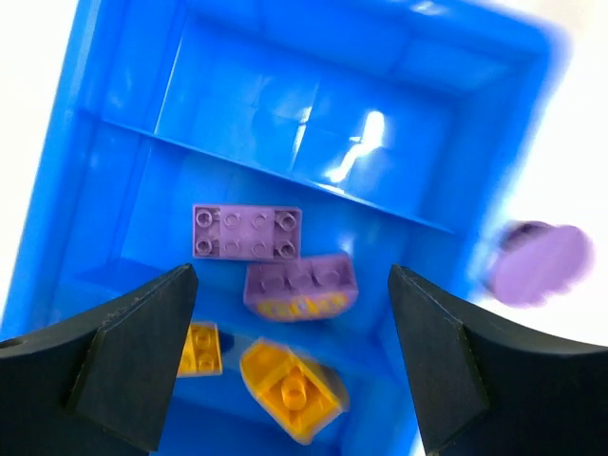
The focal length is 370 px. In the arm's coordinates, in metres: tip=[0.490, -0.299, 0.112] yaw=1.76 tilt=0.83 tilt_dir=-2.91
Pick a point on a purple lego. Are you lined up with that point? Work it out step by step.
Purple lego: at (307, 289)
Where the gripper would land, going straight down: (301, 252)
Error right in the image ≈ 0.004 m
Error up in the image ≈ -0.020 m
Image right, in the arm's axes = (cos(yaw), sin(yaw)) = (cos(1.76), sin(1.76)) = (-0.188, 0.982)
Image up, in the arm's axes = (-sin(yaw), cos(yaw)) = (-0.982, -0.188)
Move = error right · image right + error up · image up = 0.004 · (-0.188, 0.982) + (-0.020) · (-0.982, -0.188) = (0.019, 0.008) m
New position = tip + move = (0.490, -0.299) + (0.019, 0.008) = (0.509, -0.291) m
Length of the move = √(0.019² + 0.008²) = 0.021 m
Lined up (within 0.02 m)? 0.021 ≥ 0.02, so no
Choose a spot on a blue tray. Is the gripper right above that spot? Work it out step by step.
Blue tray: at (376, 116)
Where the gripper would land, going straight down: (301, 252)
Error right in the image ≈ 0.048 m
Error up in the image ≈ 0.084 m
Image right, in the arm's axes = (cos(yaw), sin(yaw)) = (cos(1.76), sin(1.76)) = (-0.188, 0.982)
Image up, in the arm's axes = (-sin(yaw), cos(yaw)) = (-0.982, -0.188)
Move = error right · image right + error up · image up = 0.048 · (-0.188, 0.982) + 0.084 · (-0.982, -0.188) = (-0.092, 0.031) m
New position = tip + move = (0.490, -0.299) + (-0.092, 0.031) = (0.398, -0.268) m
Length of the move = √((-0.092)² + 0.031²) = 0.097 m
Lined up (within 0.02 m)? 0.097 ≥ 0.02, so no
